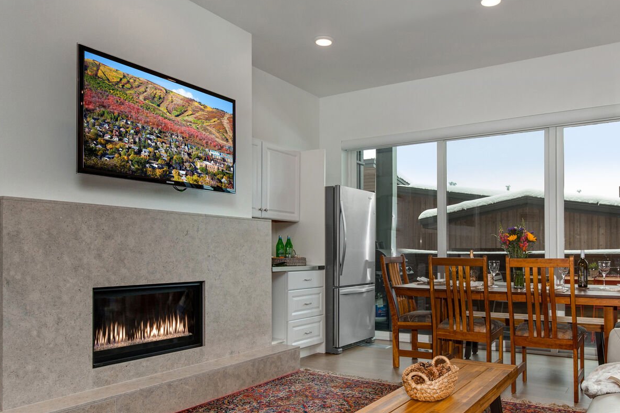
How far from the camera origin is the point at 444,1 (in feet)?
12.5

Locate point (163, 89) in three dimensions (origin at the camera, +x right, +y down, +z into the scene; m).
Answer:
(-0.95, -0.77, 3.66)

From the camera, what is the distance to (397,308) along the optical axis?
4212 mm

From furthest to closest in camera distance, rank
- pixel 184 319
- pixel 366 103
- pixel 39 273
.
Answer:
pixel 366 103 > pixel 184 319 > pixel 39 273

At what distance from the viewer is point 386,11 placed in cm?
406

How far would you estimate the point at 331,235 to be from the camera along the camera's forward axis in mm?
5105

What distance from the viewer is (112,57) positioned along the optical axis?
338 cm

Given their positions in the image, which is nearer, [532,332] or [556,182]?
[532,332]

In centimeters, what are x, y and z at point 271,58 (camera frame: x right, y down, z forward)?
(-34, -141, 513)

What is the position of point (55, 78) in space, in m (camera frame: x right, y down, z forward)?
(-1.43, -0.72, 3.24)

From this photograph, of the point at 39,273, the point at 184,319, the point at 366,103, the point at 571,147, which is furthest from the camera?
the point at 366,103

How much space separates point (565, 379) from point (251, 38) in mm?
3878

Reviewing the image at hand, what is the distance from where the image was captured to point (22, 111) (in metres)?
3.08

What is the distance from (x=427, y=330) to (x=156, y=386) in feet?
6.82

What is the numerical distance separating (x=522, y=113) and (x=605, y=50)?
0.88 metres

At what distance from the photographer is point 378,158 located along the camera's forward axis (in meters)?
5.92

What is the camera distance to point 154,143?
11.7 feet

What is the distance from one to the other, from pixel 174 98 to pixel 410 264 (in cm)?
309

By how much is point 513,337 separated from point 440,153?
2.56 m

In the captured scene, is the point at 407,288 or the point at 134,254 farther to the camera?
the point at 407,288

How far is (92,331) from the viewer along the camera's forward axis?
10.2 ft

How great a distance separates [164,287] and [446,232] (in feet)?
10.0

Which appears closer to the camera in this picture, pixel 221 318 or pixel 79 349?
pixel 79 349
